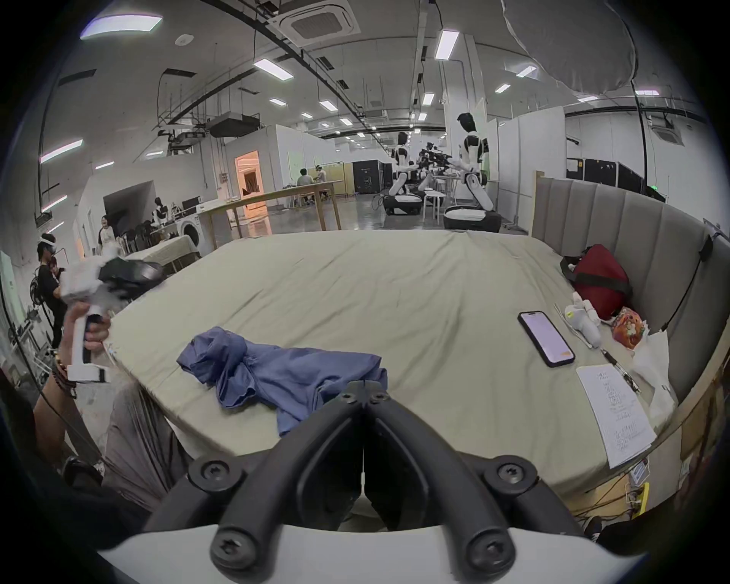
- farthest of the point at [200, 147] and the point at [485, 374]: the point at [200, 147]
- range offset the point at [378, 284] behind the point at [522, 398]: 344 millimetres
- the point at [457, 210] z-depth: 2323 millimetres
